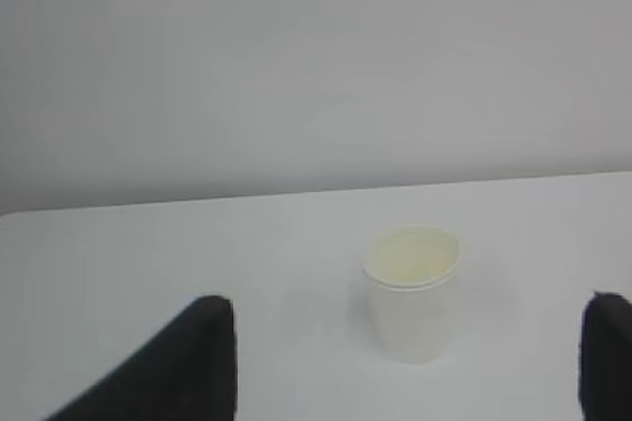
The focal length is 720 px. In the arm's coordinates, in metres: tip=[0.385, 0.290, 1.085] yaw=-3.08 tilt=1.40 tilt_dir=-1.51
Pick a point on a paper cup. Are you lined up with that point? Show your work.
Paper cup: pixel (412, 291)
Going straight down, the gripper lands: below the picture
Error right in the picture ≈ 0.013 m
Error up in the picture ≈ 0.295 m
Picture right, in the arm's axes = (cos(yaw), sin(yaw)) = (cos(-3.08), sin(-3.08)) = (-0.998, -0.062)
Picture up, in the arm's axes = (-sin(yaw), cos(yaw)) = (0.062, -0.998)
Move = error right × picture right + error up × picture up = 0.013 × (-0.998, -0.062) + 0.295 × (0.062, -0.998) = (0.005, -0.295) m
Target = tip + move = (0.385, 0.290) + (0.005, -0.295) = (0.390, -0.005) m
Length of the move = √(0.005² + (-0.295)²) = 0.295 m
Lined up (within 0.02 m)? 0.295 ≥ 0.02, so no
